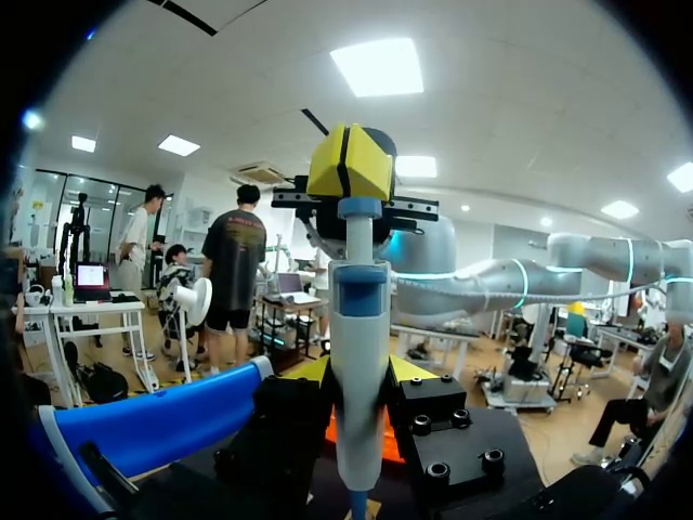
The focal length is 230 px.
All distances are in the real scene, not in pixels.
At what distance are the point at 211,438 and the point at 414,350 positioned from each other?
2531 millimetres

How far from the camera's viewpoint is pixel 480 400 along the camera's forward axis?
177.9 cm

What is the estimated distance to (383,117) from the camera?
1914mm

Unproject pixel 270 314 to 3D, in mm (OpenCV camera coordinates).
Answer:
(-1069, 540, 2658)

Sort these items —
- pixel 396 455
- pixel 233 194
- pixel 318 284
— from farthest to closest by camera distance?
pixel 233 194 → pixel 318 284 → pixel 396 455

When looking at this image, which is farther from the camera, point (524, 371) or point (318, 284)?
point (318, 284)

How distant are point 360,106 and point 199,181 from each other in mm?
3749

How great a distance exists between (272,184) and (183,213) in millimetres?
1956

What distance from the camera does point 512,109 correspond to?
1257 millimetres

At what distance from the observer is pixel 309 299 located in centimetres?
224.6

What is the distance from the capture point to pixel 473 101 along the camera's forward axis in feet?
4.446

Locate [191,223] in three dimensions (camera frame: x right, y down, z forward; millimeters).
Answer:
(-3214, -914, 3544)

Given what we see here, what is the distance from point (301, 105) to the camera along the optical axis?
178.0 cm

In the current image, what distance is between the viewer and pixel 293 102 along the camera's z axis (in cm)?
172.4

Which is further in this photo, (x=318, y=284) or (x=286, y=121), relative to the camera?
(x=318, y=284)

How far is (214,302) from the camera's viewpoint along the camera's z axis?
147.2 cm

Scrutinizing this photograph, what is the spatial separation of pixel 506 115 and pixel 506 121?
10.2cm

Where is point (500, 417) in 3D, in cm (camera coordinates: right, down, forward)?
(44.0, 45.0, 49.4)

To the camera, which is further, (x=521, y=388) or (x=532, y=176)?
(x=532, y=176)

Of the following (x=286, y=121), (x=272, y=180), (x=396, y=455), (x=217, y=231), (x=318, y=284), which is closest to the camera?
(x=396, y=455)

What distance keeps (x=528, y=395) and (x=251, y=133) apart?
4.153m

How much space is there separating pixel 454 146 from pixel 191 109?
3.039 meters

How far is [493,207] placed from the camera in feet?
11.658
